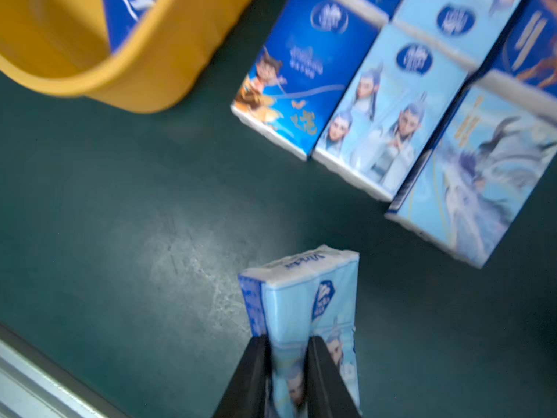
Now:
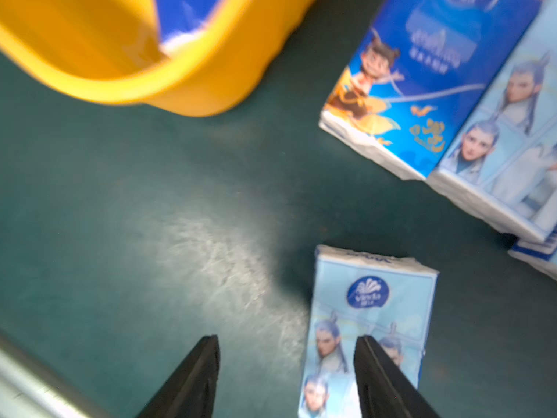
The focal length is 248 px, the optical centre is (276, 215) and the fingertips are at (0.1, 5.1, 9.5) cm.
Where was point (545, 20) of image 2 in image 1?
[379, 41]
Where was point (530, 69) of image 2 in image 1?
[371, 74]
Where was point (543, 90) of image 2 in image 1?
[379, 89]
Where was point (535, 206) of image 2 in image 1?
[381, 172]
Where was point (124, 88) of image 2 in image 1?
[73, 83]
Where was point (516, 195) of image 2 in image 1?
[367, 165]
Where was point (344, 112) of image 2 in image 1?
[245, 106]
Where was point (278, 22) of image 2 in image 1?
[198, 41]
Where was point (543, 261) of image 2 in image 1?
[396, 215]
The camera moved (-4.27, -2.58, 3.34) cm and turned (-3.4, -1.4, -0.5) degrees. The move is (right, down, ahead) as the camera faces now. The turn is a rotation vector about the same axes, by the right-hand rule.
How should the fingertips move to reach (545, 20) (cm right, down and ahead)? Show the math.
Match in image 1: (379, 41)
Lens distortion: small
With the camera's turn undone = (379, 41) rotated by (3.4, 1.4, 0.5) degrees = (393, 17)
Parallax in x = 393 - 545 = -152 px
Pixels from centre = 393 - 276 = 117 px
Depth = (focal length * move right - pixels from centre * move ahead) / parallax = (248 * (-4.27) - 117 * 3.34) / (-152) = (-1058.96 - 390.78) / (-152) = -1449.74 / (-152) = 9.5 cm
Right of the camera: about 10.4 cm
Down from the camera: about -7.0 cm
Offset = (right, down, depth) - fingertips = (10.4, -7.0, 9.5) - (0.1, 5.1, 9.5) = (10.3, -12.1, 0.0) cm
Is that point where the fingertips would close? no
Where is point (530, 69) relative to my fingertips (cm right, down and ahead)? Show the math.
Match in image 1: (371, 74)
Lens distortion: small
With the camera's turn undone = (371, 74) rotated by (3.4, 1.4, 0.5) degrees = (383, 53)
Parallax in x = 383 - 530 = -147 px
Pixels from centre = 383 - 276 = 107 px
Depth = (focal length * move right - pixels from centre * move ahead) / parallax = (248 * (-4.27) - 107 * 3.34) / (-147) = (-1058.96 - 357.38) / (-147) = -1416.34 / (-147) = 9.6 cm
Right of the camera: about 9.9 cm
Down from the camera: about -5.3 cm
Offset = (right, down, depth) - fingertips = (9.9, -5.3, 9.6) - (0.1, 5.1, 9.5) = (9.8, -10.4, 0.1) cm
Is that point where the fingertips would close? no
